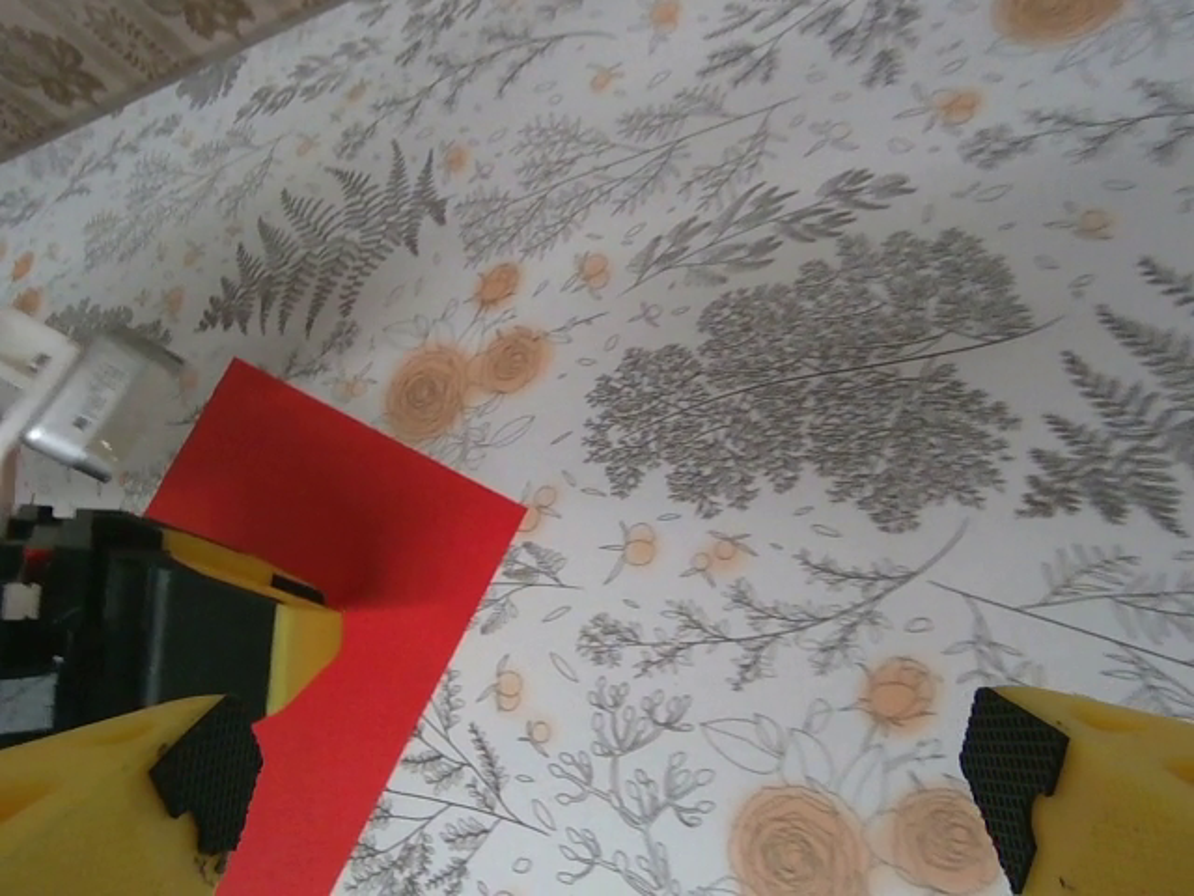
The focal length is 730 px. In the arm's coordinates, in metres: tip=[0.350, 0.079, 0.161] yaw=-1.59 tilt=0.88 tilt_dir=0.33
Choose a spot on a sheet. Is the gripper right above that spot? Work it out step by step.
Sheet: pixel (364, 542)
Going straight down, the gripper lands at: (793, 723)
Error right in the picture ≈ -0.166 m
Error up in the picture ≈ 0.074 m
Picture right, in the arm's axes = (cos(yaw), sin(yaw)) = (cos(-1.59), sin(-1.59)) = (-0.019, -1.000)
Picture up, in the arm's axes = (-sin(yaw), cos(yaw)) = (1.000, -0.019)
Move = error right · picture right + error up · picture up = -0.166 · (-0.019, -1.000) + 0.074 · (1.000, -0.019) = (0.077, 0.165) m
New position = tip + move = (0.350, 0.079) + (0.077, 0.165) = (0.427, 0.244) m
Distance to move = √(0.077² + 0.165²) = 0.182 m
Lined up (within 0.02 m)? 0.182 ≥ 0.02, so no
